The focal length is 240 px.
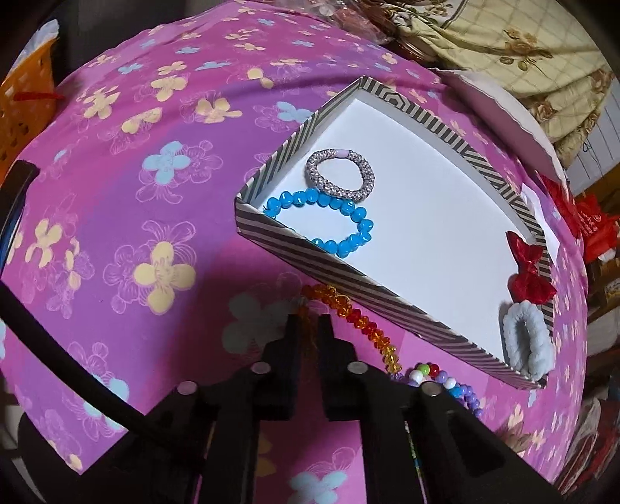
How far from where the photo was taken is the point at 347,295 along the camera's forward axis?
141mm

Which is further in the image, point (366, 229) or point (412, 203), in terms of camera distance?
point (412, 203)

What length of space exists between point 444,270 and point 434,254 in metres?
0.016

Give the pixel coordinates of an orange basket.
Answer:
[23, 104]

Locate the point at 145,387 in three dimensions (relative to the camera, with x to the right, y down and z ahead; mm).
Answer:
(-92, 71, 95)

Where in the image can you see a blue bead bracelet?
(321, 221)

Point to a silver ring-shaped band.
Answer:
(341,176)

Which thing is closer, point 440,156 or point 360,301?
point 360,301

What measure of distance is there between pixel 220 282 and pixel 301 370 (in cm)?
6.8

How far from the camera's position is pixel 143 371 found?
9.8cm

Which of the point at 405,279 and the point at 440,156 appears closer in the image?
the point at 405,279

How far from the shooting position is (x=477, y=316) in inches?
6.76

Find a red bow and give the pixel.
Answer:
(527, 267)

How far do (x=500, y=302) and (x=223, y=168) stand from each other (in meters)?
0.285

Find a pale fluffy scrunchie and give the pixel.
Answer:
(527, 341)

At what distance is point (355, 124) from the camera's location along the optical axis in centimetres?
21.1

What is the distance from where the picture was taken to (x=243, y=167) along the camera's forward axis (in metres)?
0.159

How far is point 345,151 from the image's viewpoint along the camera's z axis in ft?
0.603

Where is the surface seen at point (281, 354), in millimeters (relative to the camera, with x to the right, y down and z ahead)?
(-11, 37, 87)

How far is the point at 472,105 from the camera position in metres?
0.349

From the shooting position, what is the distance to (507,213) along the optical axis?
0.800ft

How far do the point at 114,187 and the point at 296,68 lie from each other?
0.225 meters

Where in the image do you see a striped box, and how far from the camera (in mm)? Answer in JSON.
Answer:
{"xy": [341, 277], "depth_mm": 124}
